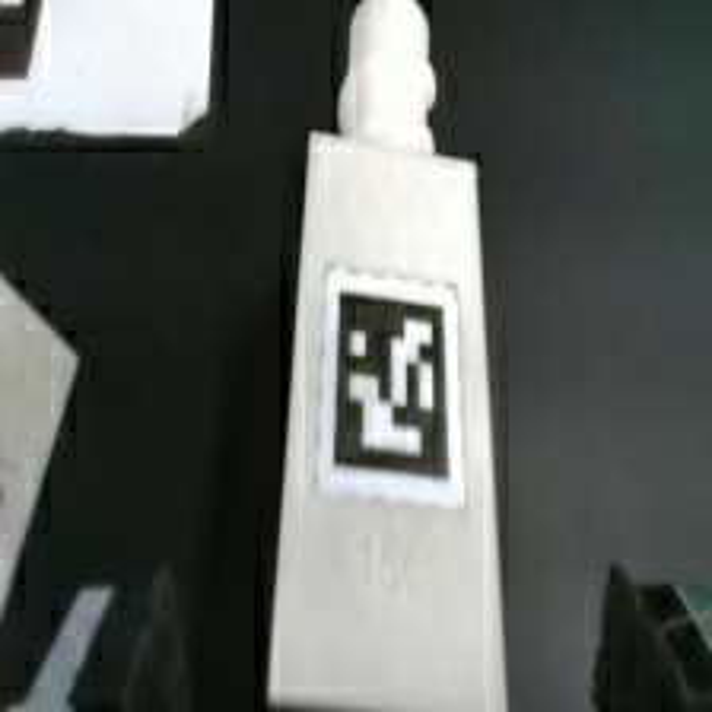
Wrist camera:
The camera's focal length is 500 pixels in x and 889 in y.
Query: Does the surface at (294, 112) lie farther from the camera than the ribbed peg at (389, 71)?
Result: yes
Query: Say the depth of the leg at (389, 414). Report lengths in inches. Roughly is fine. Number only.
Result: 3
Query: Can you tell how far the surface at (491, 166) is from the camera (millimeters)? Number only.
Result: 150
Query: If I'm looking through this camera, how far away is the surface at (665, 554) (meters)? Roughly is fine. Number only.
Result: 0.12
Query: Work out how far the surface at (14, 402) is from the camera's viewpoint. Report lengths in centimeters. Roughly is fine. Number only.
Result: 10
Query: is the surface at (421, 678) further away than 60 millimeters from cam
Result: yes
